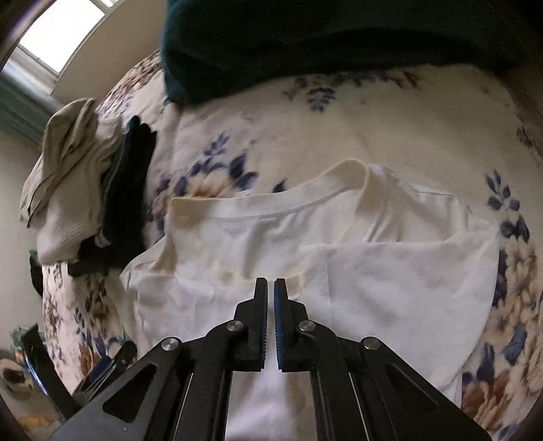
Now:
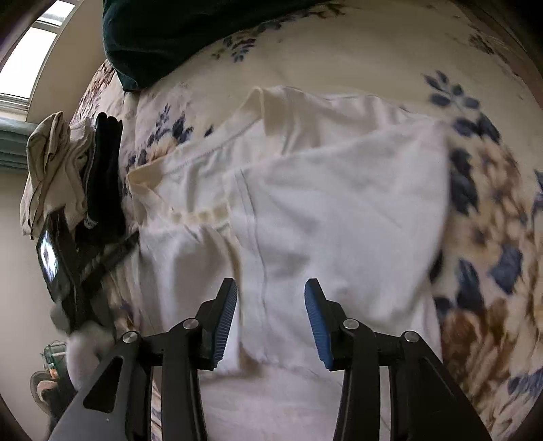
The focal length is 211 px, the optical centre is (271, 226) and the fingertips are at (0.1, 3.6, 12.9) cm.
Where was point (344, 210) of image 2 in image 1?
[417, 306]
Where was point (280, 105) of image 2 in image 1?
[380, 189]
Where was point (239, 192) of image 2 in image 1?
[319, 271]
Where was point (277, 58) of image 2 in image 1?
[361, 123]
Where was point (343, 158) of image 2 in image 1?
[426, 257]
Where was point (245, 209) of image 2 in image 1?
[322, 290]
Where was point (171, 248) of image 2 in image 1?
[216, 313]
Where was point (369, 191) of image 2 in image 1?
[439, 291]
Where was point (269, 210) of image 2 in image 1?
[346, 296]
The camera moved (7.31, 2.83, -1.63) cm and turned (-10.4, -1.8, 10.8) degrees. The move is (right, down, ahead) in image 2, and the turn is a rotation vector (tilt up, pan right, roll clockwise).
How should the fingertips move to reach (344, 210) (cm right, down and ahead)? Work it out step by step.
Match in image 1: (417, 306)
Lens distortion: too large to triangulate
Depth by eye ≈ 14.7 cm
Right of the camera ≈ 5.3 cm
Down from the camera ≈ -1.1 cm
From the fingertips = (right, down, depth) - fingertips = (5.3, -1.1, 14.7) - (0.1, 3.6, 12.9) = (5.2, -4.7, 1.8) cm
If I closed now, would that point be between the fingertips? no
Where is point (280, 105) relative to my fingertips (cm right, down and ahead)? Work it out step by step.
Match in image 1: (380, 189)
Lens distortion: too large to triangulate
Depth by eye ≈ 16.0 cm
Right of the camera ≈ 0.8 cm
Down from the camera ≈ -10.4 cm
From the fingertips = (right, down, depth) - fingertips = (0.8, -10.4, 16.0) - (0.1, 3.6, 12.9) = (0.7, -14.0, 3.1) cm
If I closed now, would that point be between the fingertips? no
